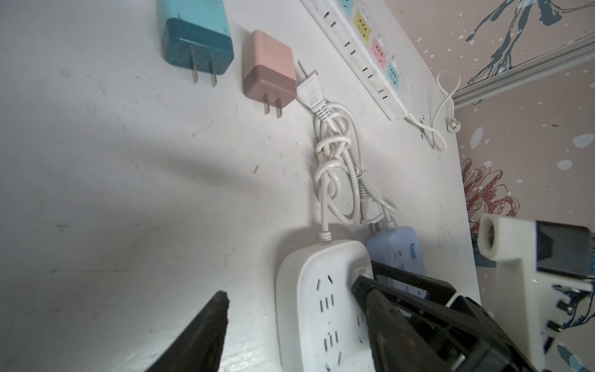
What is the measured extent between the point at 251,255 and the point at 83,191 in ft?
0.339

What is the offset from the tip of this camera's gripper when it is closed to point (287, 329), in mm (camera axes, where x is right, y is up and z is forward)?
(-5, -49, 57)

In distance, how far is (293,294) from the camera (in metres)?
0.149

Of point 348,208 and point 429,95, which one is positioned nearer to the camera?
point 348,208

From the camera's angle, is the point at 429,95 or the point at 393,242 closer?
the point at 393,242

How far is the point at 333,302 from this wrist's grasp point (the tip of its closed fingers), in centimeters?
8.5

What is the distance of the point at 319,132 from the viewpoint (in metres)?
0.227

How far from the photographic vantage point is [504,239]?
14.3 cm

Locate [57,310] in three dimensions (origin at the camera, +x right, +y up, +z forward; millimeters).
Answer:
(-108, -55, 95)

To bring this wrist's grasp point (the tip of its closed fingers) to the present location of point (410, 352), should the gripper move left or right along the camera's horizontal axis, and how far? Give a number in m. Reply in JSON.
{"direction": "right", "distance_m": 0.035}

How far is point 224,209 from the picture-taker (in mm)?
151

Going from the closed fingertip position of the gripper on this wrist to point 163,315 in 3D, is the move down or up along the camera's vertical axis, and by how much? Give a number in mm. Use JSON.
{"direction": "down", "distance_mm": 21}

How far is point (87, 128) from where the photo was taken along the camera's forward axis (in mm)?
111

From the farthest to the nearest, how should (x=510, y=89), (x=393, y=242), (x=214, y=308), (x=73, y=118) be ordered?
(x=510, y=89) → (x=393, y=242) → (x=73, y=118) → (x=214, y=308)

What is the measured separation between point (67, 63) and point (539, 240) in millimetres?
295

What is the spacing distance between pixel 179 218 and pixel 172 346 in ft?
0.264

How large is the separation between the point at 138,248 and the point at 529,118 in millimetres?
889

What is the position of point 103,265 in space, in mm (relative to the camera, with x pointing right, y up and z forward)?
(-99, -40, 107)

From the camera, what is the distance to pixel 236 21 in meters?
0.186

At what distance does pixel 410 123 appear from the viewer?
42.2cm

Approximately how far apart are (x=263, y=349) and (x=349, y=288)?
0.259 ft

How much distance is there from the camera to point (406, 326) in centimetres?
7.1

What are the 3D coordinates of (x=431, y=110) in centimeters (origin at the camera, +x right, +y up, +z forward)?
(34.5, 16.8, 53.3)

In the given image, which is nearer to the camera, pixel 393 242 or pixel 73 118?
pixel 73 118

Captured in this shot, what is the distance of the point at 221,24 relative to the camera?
14.3cm

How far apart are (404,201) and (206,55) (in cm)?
33.6

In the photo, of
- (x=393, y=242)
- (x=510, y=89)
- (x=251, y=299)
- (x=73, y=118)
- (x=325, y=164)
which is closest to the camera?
(x=73, y=118)
